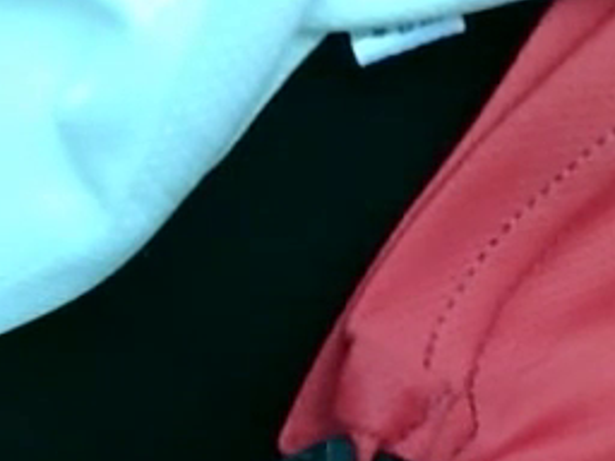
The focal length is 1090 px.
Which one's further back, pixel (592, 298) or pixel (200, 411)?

pixel (200, 411)

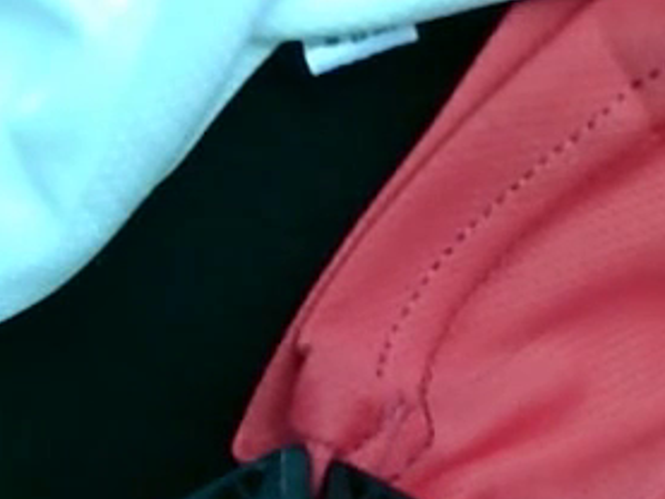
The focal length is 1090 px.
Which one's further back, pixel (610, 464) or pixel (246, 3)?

pixel (610, 464)

